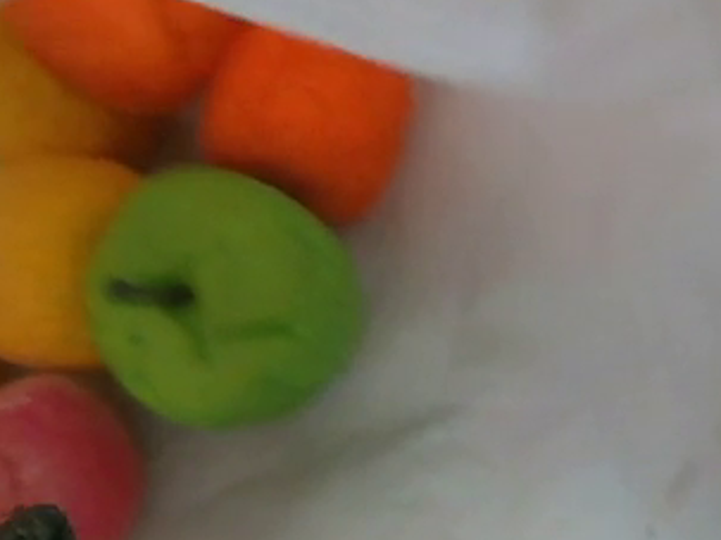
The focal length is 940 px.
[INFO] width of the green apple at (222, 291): 3 inches
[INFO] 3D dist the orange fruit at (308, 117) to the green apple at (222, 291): 2 inches
